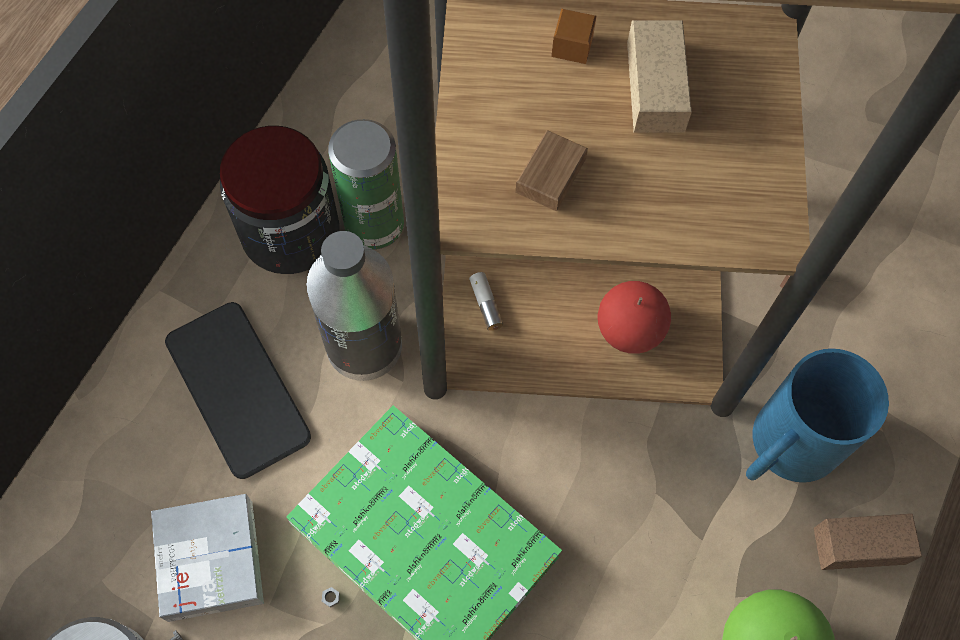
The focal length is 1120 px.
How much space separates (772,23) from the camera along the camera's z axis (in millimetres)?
770

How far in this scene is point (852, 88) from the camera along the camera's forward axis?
1.06 metres

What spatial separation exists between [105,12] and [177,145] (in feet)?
0.68

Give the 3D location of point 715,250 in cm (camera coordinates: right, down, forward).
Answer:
(14.7, -4.3, 70.2)

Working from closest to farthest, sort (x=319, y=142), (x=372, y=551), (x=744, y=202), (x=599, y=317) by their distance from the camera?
(x=744, y=202) → (x=372, y=551) → (x=599, y=317) → (x=319, y=142)

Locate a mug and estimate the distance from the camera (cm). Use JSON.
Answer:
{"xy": [827, 407], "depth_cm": 93.0}

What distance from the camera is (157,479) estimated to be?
0.91 m

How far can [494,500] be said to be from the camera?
876mm

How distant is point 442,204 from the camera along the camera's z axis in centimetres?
71.2

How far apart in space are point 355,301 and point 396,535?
0.19 m

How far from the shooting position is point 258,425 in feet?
3.02

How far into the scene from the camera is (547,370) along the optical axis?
0.94 metres

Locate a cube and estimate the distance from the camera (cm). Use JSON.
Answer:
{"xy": [573, 36], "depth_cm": 73.4}

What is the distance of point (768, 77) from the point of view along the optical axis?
75.2 cm

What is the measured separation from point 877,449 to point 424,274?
0.44m

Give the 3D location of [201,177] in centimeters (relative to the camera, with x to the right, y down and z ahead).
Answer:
(-28.3, -14.5, 114.0)

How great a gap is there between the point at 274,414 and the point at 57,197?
25.1cm

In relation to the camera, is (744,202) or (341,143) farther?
(341,143)

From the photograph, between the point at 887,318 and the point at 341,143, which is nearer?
the point at 341,143
